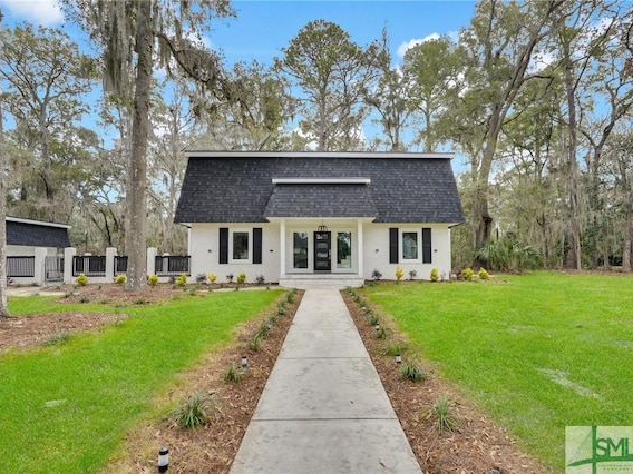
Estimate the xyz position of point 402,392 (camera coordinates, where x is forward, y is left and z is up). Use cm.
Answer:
(396, -94, -169)

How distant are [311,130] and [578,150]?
16692mm

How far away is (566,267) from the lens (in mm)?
21678

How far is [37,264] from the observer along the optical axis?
14.9 meters

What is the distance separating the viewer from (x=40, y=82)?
66.3ft

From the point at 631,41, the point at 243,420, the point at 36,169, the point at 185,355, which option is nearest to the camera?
the point at 243,420

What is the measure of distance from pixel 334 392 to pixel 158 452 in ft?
5.74

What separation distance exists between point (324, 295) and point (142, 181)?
6457mm

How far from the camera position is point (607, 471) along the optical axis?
103 inches

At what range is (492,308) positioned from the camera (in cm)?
796

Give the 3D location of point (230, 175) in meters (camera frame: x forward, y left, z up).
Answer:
(15.30, 3.59, 2.57)

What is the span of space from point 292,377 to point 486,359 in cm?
252

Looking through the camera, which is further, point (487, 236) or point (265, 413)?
point (487, 236)

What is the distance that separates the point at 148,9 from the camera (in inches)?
408

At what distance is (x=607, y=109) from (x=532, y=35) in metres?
7.13

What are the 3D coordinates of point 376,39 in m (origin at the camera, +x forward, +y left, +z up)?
(21.83, -3.57, 11.83)

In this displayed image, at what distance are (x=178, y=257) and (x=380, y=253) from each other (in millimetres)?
8364

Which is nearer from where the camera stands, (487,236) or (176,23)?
(176,23)

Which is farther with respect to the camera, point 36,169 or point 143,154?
point 36,169

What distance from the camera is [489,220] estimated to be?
61.9ft

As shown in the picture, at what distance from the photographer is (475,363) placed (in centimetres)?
461

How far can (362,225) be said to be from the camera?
14.4 m

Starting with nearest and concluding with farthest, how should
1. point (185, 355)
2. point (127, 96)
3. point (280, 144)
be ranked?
point (185, 355)
point (127, 96)
point (280, 144)
